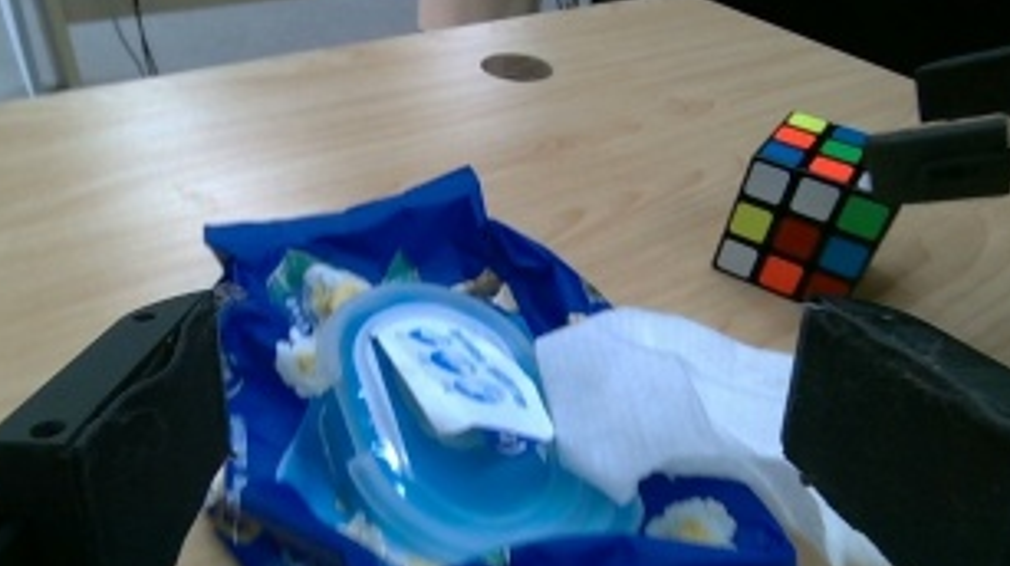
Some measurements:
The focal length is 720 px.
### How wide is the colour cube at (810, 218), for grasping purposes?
53 mm

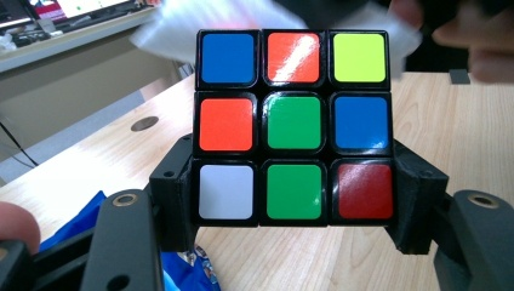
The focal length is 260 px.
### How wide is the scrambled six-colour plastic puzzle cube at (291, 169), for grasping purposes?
62 mm

